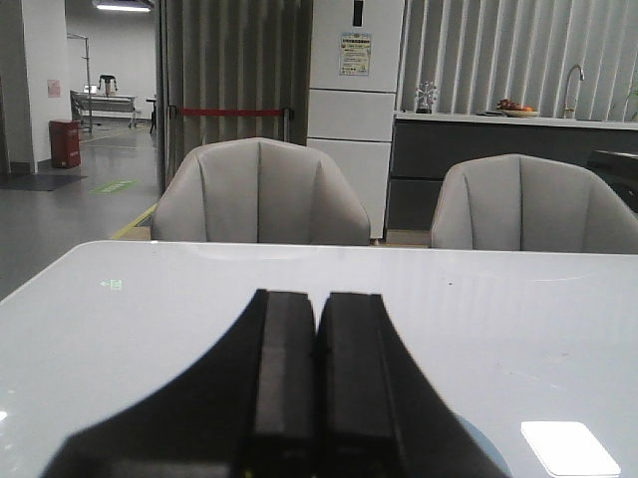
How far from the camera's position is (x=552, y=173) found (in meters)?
1.149

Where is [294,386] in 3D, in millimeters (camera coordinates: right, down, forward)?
(-4, 29, 82)

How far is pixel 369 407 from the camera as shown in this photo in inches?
3.01

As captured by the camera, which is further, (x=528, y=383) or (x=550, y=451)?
(x=528, y=383)

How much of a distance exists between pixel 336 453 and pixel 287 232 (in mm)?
1133

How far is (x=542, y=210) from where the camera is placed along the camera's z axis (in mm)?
1138

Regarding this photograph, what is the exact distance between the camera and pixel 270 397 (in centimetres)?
7.9

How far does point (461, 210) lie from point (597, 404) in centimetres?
65.6

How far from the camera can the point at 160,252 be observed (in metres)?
0.846

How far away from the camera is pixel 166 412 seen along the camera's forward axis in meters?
0.071

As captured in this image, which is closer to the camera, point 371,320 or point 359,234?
point 371,320

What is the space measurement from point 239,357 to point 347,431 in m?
0.025

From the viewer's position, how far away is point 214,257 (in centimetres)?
83.9

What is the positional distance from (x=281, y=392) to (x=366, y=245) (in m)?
1.046

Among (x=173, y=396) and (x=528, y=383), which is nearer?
(x=173, y=396)

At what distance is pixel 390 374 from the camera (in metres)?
0.085

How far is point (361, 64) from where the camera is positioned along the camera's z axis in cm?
319.6

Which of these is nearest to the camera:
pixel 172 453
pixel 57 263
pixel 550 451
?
pixel 172 453

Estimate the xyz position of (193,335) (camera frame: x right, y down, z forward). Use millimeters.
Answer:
(-146, 137, 567)

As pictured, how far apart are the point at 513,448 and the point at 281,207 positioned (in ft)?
2.826

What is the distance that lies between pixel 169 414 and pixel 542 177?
1.216 m

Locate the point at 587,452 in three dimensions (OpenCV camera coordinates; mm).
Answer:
(221, 195, 407)

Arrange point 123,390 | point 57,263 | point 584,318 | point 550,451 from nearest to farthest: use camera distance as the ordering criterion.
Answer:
point 550,451 < point 123,390 < point 584,318 < point 57,263
